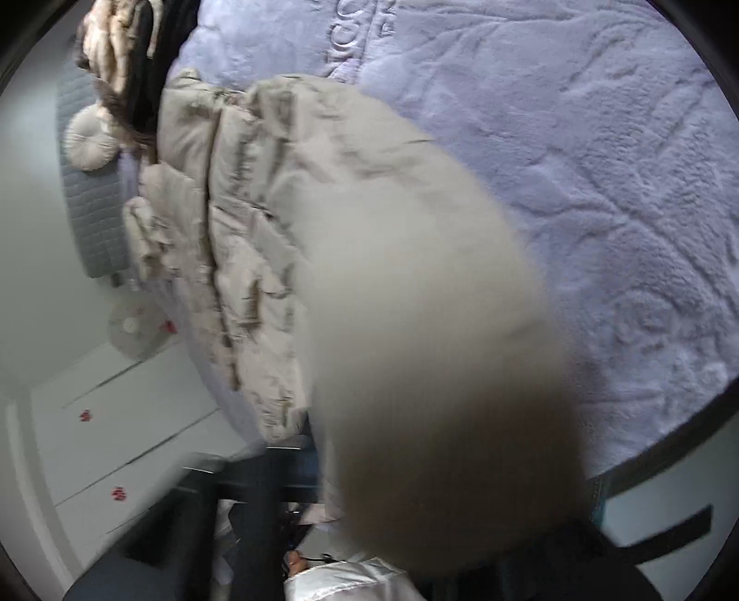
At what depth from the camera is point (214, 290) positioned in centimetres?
31.6

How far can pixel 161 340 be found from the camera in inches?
73.36

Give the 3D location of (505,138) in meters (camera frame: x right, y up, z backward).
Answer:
(0.046, 0.057, -0.071)

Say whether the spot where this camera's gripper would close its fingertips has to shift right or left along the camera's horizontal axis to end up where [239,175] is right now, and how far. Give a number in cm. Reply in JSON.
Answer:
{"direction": "left", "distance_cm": 8.5}

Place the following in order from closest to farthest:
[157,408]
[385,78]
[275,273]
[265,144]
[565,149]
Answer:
[565,149]
[385,78]
[265,144]
[275,273]
[157,408]

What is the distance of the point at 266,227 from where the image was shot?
16.4cm

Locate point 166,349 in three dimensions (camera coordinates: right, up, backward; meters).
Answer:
(-1.606, -0.282, -1.900)

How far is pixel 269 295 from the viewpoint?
0.199 metres

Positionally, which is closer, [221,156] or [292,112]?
[292,112]

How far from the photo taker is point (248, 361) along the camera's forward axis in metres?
0.341

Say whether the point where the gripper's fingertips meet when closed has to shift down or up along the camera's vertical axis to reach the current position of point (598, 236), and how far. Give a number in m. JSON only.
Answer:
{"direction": "up", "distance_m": 0.061}

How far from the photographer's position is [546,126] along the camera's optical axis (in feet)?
0.193

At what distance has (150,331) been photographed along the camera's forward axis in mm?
1735

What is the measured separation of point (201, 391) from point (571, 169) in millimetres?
2278

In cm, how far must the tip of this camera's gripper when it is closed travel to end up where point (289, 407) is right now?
18.0

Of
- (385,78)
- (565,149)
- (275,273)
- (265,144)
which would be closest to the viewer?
(565,149)

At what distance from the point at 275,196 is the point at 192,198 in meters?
0.153

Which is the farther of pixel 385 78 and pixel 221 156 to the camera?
pixel 221 156

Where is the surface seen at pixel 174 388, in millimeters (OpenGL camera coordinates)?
(-1430, -558, -1750)

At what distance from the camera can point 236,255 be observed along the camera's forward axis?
22.1 cm

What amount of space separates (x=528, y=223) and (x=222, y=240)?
243mm

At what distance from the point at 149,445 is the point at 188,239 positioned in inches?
78.80

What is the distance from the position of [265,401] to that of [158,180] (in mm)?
360

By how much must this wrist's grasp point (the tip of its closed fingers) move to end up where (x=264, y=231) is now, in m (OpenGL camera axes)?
(-0.063, 0.089, -0.038)

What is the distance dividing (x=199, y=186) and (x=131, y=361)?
230.5 centimetres

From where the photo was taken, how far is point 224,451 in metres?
1.632

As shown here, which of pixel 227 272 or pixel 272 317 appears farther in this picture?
pixel 227 272
